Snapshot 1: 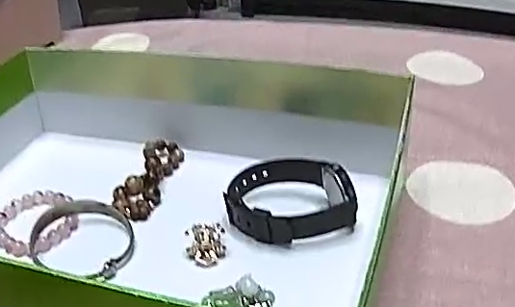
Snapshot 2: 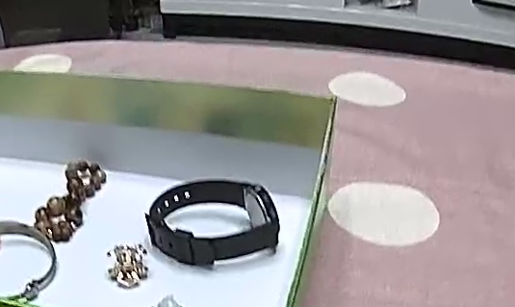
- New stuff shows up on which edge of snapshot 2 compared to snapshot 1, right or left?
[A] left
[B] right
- B
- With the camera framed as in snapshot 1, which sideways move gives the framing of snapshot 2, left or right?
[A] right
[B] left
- A
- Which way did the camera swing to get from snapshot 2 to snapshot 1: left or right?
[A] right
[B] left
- B
